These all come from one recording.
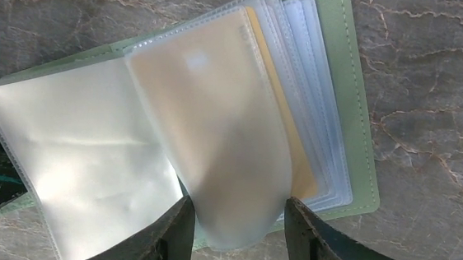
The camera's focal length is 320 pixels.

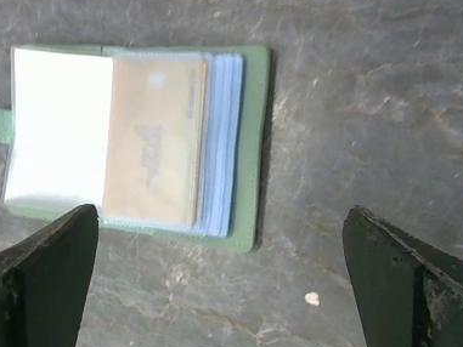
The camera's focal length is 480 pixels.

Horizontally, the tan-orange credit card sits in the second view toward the left.
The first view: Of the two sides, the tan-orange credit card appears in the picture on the right.
